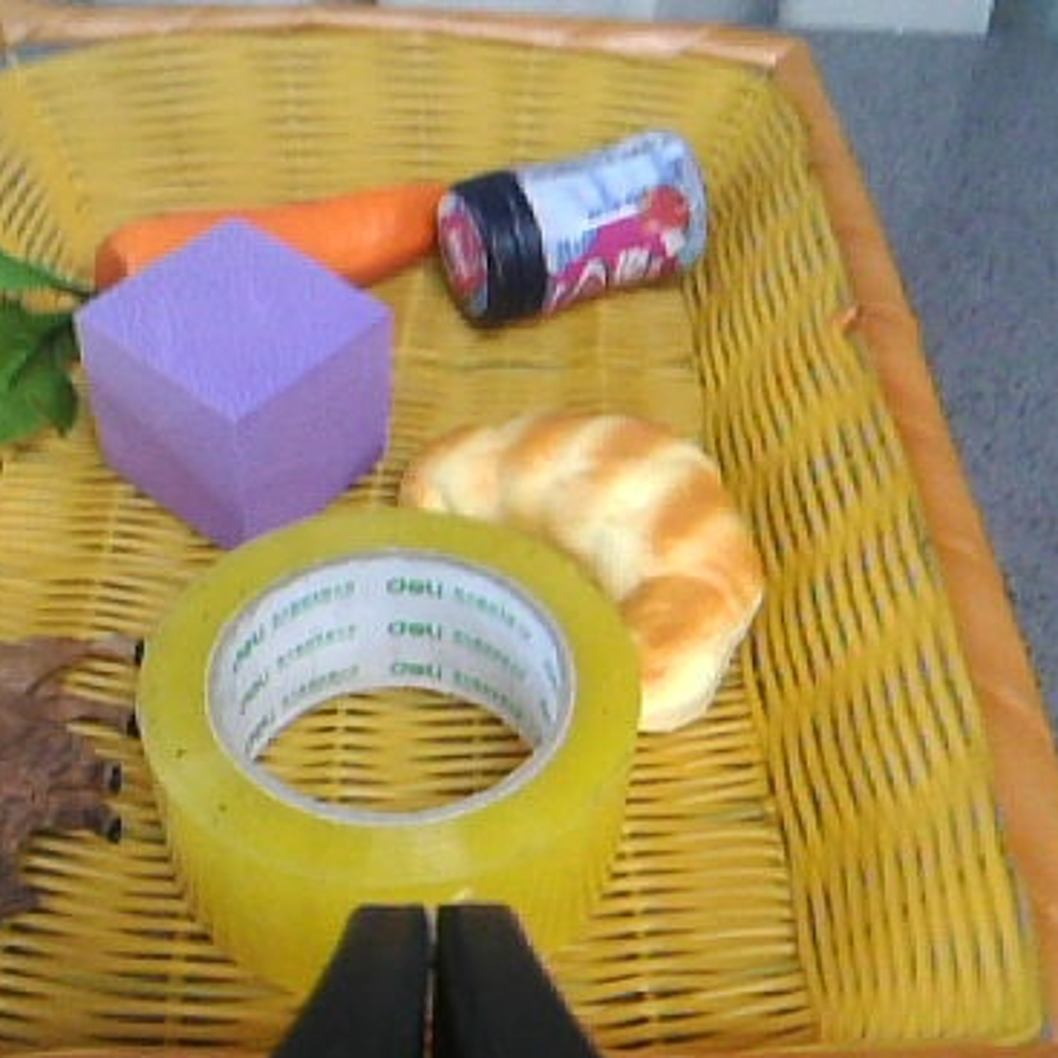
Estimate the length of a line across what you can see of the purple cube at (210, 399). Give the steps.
True size: about 9.0 cm
Edges: (109, 455), (384, 304)
Apparent size = sqrt((384 - 109)^2 + (455 - 304)^2) = 314 px
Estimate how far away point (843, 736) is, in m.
0.33
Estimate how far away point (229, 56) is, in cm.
48.4
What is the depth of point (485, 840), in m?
0.28
